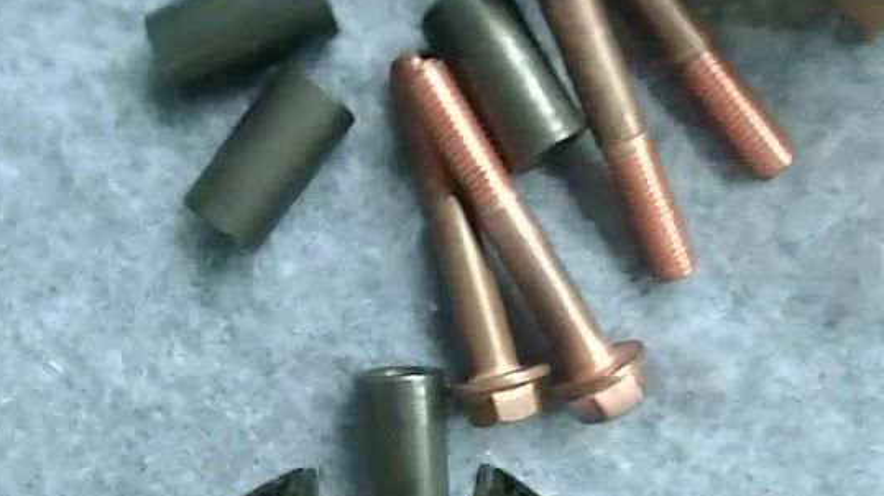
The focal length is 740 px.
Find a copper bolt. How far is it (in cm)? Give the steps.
Position in the image: (597, 375)
Edges: (412, 104), (627, 411)
Size in pixels = sqrt((627 - 412)^2 + (411 - 104)^2) = 375 px
Real size: about 7.0 cm
Distance from the camera = focal length * real size / size in pixels = 740 * 7.0 / 375 = 13.8 cm
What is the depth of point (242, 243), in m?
0.140
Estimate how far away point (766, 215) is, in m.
0.148
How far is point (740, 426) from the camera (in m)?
0.151
